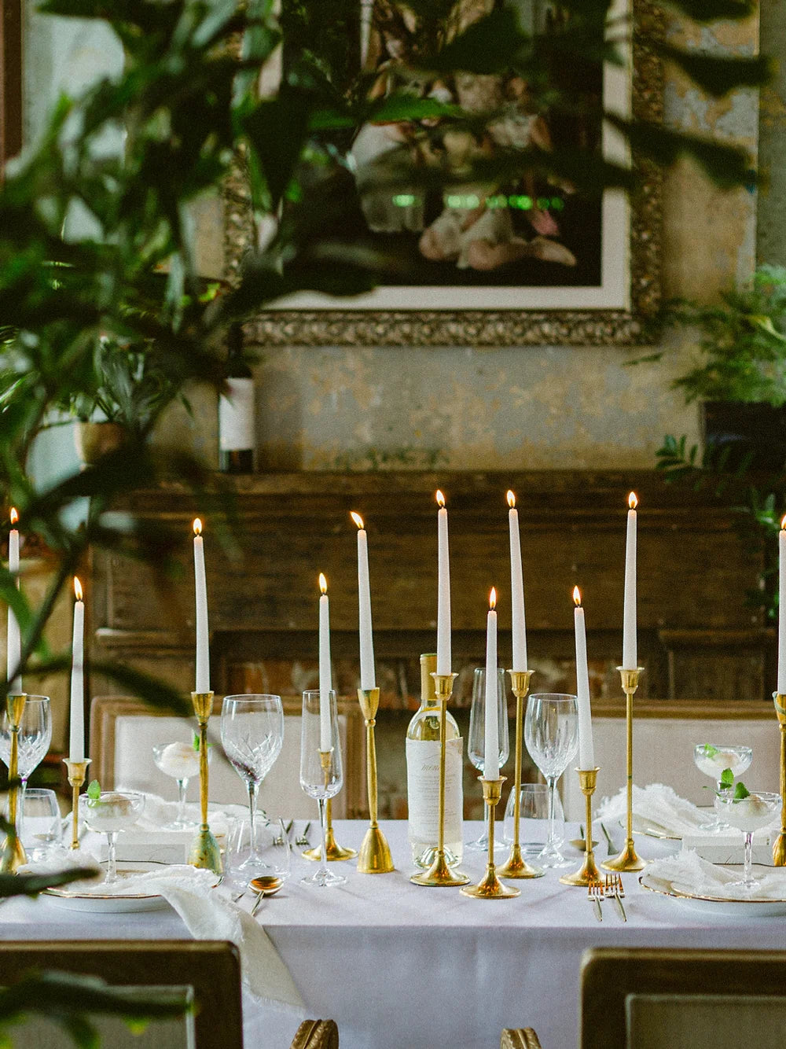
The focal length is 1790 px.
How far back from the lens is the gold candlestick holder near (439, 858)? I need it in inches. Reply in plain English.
The range from the camera to the gold candlestick holder near (439, 858) is 96.5 inches.

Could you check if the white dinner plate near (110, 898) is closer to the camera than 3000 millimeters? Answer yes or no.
yes

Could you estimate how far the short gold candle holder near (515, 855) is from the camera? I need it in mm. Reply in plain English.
In this image, the depth of the short gold candle holder near (515, 855) is roughly 2505 millimeters.

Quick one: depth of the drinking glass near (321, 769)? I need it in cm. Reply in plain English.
The drinking glass near (321, 769) is at a depth of 253.5 centimeters.

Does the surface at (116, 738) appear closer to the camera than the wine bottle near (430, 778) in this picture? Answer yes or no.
no

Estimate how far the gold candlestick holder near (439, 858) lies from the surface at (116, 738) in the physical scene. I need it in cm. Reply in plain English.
The estimated distance from the gold candlestick holder near (439, 858) to the surface at (116, 738) is 90.9 centimeters.

